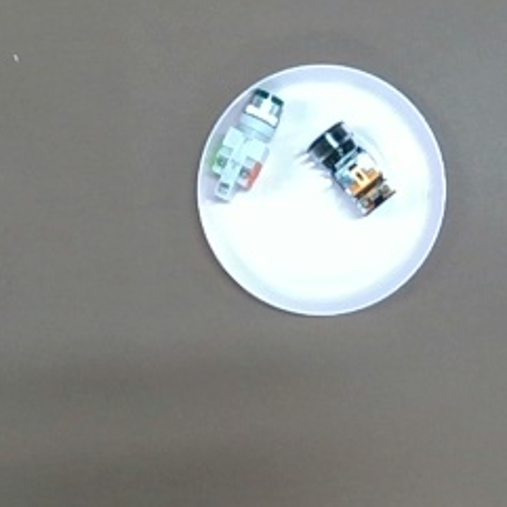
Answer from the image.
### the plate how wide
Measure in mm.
186 millimetres.

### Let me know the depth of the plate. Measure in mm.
623 millimetres.

